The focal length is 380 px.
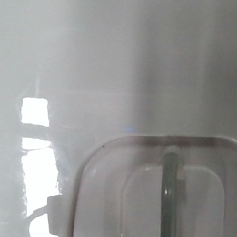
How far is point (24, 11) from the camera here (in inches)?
8.47

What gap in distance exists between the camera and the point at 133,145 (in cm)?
21.7

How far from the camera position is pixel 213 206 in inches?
8.42

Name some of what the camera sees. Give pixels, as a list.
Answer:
- clear handle (169, 197)

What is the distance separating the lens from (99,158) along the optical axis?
0.219 meters

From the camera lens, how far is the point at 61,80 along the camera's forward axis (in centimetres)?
21.9

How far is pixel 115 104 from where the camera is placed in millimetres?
218

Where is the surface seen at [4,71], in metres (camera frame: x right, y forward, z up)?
(-0.060, 0.218, 0.025)

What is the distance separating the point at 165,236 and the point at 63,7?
13.4 cm

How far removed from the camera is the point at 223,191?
214 mm

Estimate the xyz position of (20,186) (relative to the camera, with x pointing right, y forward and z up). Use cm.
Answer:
(-5.3, 22.2, -3.8)

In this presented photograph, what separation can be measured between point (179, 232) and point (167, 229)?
5.4cm

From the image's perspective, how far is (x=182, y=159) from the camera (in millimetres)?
214

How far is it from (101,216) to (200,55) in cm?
10.8

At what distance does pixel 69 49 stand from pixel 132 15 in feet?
0.131
